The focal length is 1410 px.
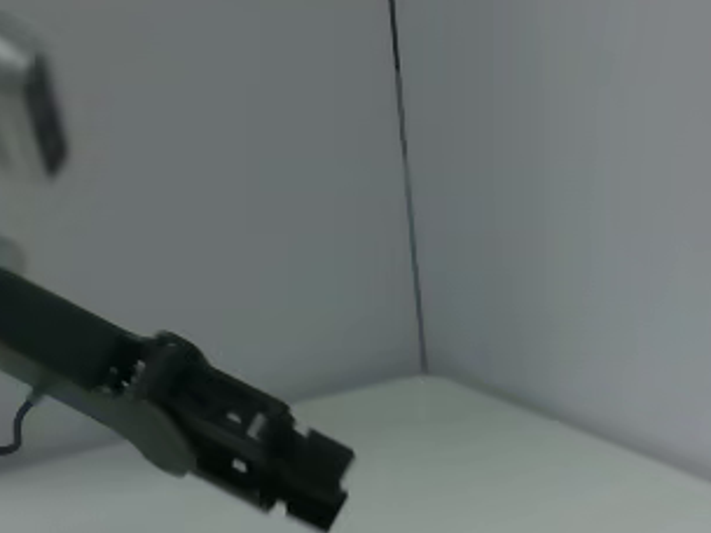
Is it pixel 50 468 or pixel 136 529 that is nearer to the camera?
pixel 136 529

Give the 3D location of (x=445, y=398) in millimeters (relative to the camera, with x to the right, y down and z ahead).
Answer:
(60, 88, 941)

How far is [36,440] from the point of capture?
2.948 ft

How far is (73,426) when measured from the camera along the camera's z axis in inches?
35.68

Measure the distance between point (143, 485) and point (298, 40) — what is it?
0.310m

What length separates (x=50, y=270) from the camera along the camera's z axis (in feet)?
2.909

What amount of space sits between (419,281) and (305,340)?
0.093 m

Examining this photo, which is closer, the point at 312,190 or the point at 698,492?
the point at 698,492

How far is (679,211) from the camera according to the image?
75.4 centimetres

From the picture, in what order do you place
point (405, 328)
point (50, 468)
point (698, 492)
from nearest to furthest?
point (698, 492) → point (50, 468) → point (405, 328)

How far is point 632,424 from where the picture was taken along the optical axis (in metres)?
0.817

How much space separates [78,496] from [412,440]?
20.5 cm

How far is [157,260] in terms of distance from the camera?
0.916 meters

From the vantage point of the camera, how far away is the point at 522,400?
91.2cm

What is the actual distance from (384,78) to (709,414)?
337mm

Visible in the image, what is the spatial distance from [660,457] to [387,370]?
0.252m

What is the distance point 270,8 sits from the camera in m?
0.926

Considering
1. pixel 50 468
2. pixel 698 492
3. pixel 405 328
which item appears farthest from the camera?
pixel 405 328

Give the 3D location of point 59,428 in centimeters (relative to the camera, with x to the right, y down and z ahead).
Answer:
(-19.2, 10.5, 90.4)

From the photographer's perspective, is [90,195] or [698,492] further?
[90,195]

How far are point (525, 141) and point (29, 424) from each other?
35.8cm

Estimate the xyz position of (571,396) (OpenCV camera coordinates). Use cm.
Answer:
(13.1, 7.9, 86.4)

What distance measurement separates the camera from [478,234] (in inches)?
36.45
